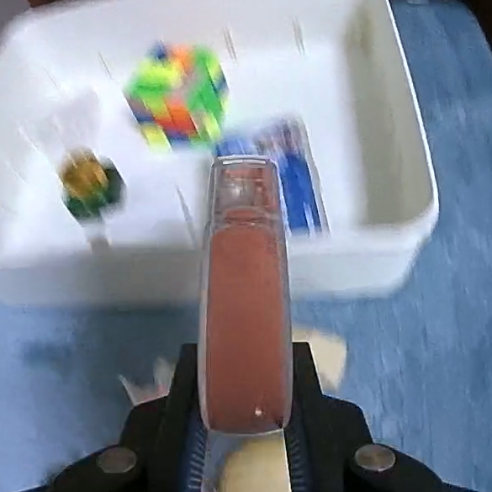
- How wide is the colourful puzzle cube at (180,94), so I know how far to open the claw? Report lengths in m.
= 0.078
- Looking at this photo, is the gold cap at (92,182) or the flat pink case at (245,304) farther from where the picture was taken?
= gold cap
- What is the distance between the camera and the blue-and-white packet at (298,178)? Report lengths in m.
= 0.284
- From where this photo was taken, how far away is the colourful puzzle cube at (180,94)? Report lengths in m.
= 0.350
